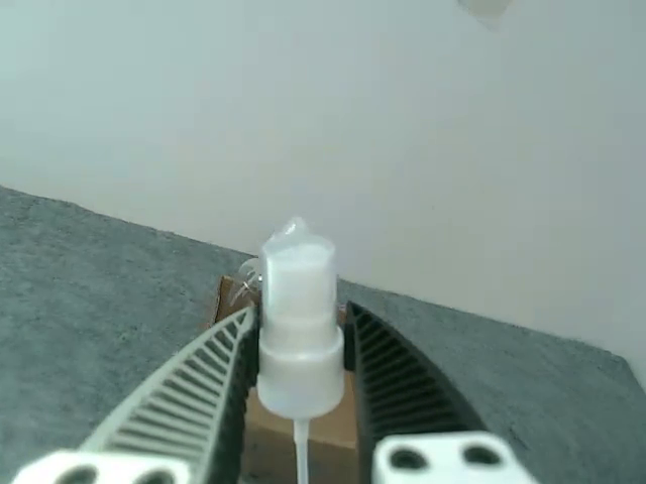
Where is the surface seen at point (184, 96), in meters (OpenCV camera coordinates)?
(-0.156, -0.170, 0.518)

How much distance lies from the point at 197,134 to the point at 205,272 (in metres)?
0.166

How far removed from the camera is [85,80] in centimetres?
50.6

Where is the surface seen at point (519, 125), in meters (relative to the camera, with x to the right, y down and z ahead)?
(0.235, -0.143, 0.543)

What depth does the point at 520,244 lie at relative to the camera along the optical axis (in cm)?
64.1

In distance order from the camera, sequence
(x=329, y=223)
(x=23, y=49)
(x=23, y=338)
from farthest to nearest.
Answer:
1. (x=329, y=223)
2. (x=23, y=49)
3. (x=23, y=338)

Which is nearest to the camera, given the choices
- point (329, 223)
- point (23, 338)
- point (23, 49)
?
point (23, 338)

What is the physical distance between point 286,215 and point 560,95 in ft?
1.173

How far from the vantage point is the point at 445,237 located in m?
0.632

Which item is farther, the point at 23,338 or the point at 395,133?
the point at 395,133

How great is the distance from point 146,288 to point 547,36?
508mm

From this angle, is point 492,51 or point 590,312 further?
point 590,312

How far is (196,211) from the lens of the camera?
60.3cm

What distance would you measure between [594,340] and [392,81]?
56.0 cm

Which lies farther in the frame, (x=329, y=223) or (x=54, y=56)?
(x=329, y=223)

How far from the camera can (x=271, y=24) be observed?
47.8 centimetres

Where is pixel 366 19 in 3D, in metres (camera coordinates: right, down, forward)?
(0.047, -0.236, 0.476)

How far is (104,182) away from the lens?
576mm

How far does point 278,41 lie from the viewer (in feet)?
1.596

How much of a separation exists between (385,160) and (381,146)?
0.064 ft

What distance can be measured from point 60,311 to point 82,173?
0.705 feet

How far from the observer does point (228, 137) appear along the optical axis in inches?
21.54

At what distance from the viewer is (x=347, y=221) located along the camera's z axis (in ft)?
2.018
